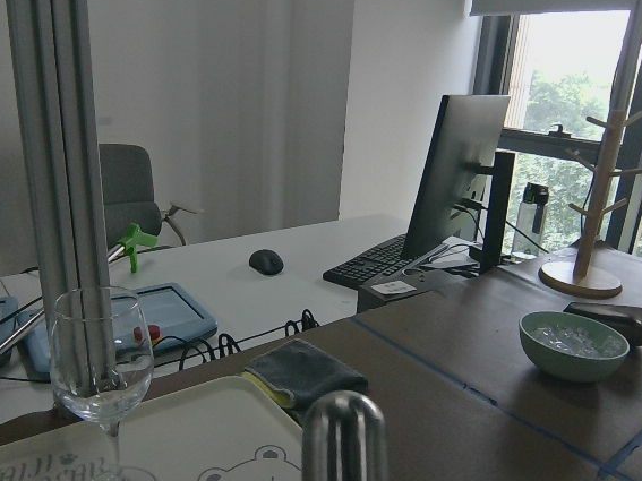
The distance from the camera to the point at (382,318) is 78.2 centimeters.
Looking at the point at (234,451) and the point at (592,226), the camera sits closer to the point at (234,451).
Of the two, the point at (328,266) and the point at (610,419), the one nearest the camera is the point at (610,419).
